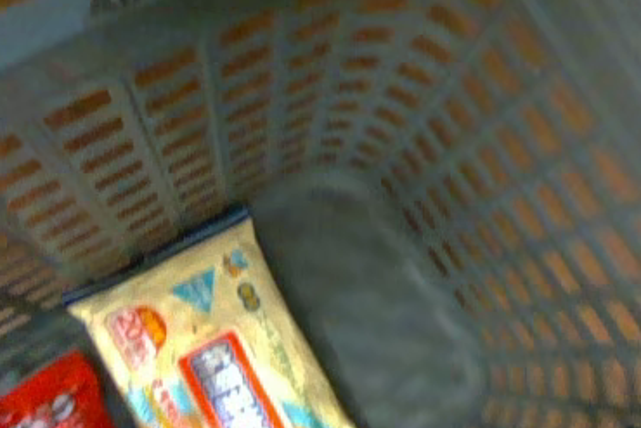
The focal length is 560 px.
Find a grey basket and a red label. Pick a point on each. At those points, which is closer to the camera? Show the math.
Grey basket: pixel (556, 279), depth ≈ 31.6 cm
Red label: pixel (222, 378), depth ≈ 36.5 cm
Comparison: 31.6 < 36.5
Answer: grey basket
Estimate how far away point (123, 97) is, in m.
0.214
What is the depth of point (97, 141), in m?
0.231
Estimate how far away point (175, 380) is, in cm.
36.3
